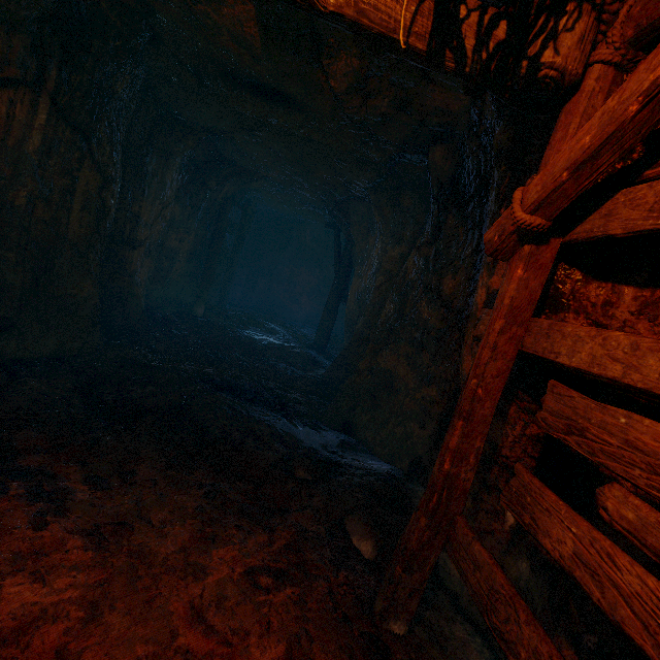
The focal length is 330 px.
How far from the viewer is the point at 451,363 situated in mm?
3822

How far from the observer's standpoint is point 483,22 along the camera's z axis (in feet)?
6.16

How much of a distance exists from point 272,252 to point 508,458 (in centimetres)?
1427

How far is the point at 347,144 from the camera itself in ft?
17.9

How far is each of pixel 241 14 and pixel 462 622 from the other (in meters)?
5.99

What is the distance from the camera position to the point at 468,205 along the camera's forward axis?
162 inches

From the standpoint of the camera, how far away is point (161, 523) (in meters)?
2.57

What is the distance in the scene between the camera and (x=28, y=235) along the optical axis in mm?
4191

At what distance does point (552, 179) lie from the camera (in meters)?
1.66

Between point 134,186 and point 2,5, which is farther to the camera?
point 134,186

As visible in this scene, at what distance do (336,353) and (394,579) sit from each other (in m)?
9.63

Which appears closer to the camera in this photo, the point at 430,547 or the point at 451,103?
the point at 430,547

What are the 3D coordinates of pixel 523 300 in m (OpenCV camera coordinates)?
(1.16, -0.18, 1.98)

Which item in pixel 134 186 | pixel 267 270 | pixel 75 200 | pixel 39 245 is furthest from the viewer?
pixel 267 270

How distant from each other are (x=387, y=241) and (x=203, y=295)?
6.28m

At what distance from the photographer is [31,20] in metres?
3.28

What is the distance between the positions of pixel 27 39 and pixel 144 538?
4853 mm

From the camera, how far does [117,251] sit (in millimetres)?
6098

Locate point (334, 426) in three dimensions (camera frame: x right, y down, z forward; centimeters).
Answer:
(8, 160, 546)

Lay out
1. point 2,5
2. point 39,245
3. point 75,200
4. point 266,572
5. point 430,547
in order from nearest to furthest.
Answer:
point 430,547, point 266,572, point 2,5, point 39,245, point 75,200

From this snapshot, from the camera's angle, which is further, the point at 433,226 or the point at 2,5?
the point at 433,226

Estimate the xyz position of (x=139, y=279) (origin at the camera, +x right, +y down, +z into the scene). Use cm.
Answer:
(-403, -106, 700)

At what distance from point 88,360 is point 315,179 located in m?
6.13
